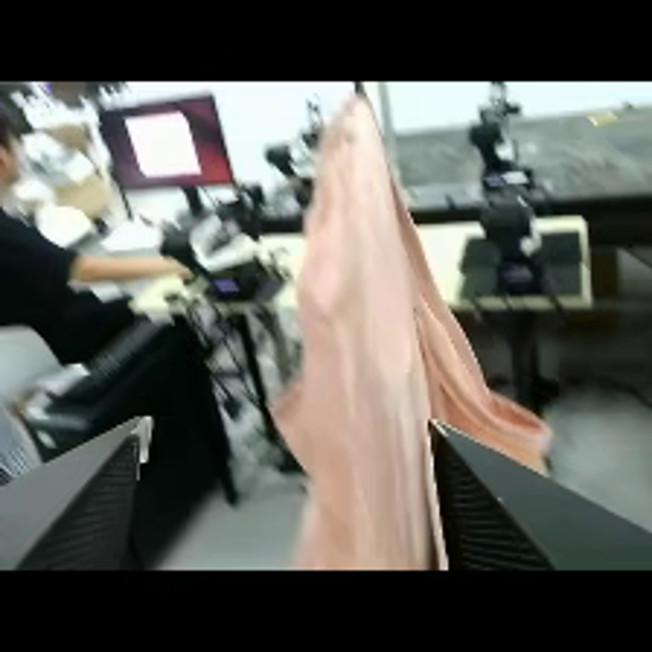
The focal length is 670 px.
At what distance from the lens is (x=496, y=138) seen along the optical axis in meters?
2.719
